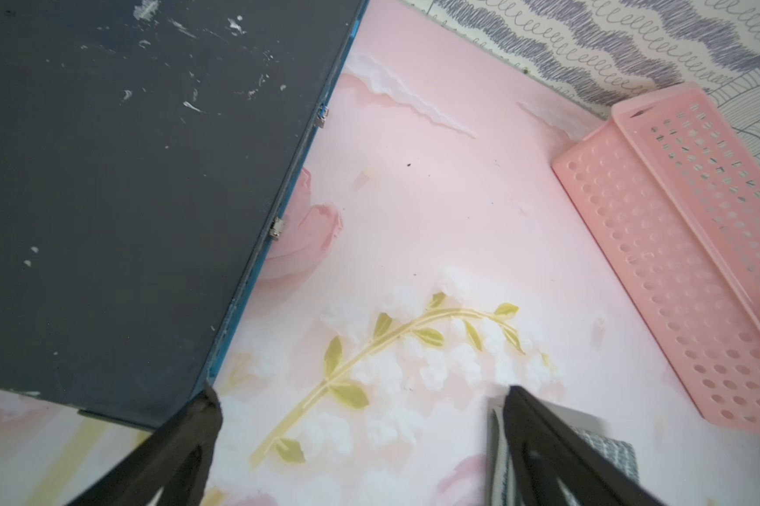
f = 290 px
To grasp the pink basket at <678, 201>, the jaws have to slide right.
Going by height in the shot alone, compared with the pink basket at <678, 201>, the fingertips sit lower.
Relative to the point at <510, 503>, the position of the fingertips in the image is higher.
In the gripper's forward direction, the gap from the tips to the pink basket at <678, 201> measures 0.198 metres.
